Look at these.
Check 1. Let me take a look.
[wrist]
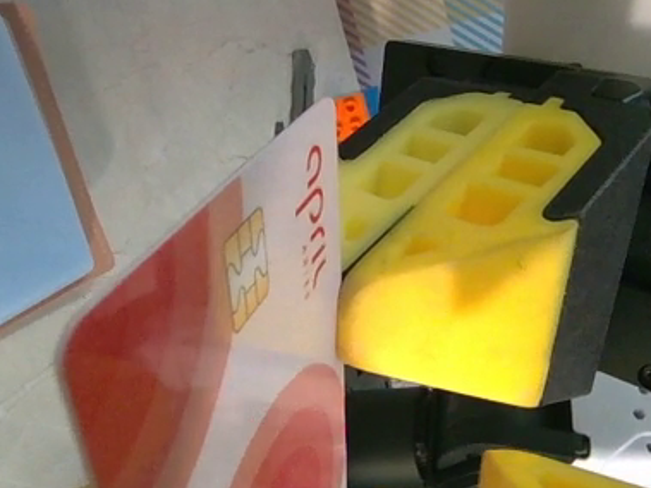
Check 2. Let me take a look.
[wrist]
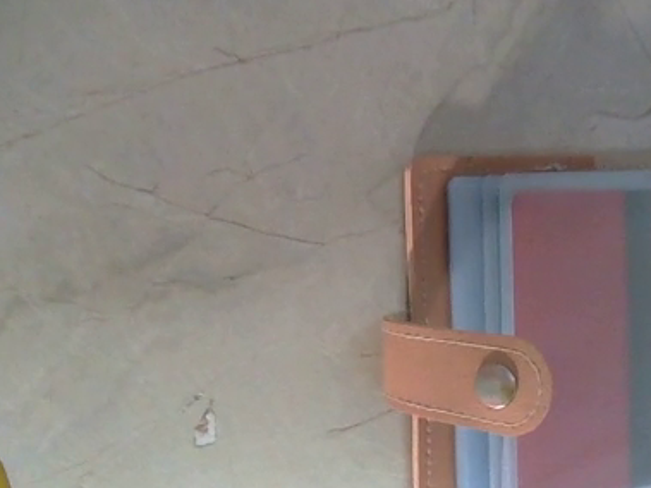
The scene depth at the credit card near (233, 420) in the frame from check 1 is 7 cm.
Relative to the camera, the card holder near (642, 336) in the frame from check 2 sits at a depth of 19 cm.
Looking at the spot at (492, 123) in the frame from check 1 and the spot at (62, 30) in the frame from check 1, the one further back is the spot at (62, 30) in the frame from check 1.
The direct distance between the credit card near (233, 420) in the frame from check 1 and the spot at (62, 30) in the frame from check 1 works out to 26 cm.
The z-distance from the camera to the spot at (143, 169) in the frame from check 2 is 16 cm.
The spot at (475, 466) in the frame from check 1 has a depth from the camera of 36 cm.
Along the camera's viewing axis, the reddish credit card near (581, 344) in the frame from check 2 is 19 cm out.
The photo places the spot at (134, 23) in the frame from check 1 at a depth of 32 cm.
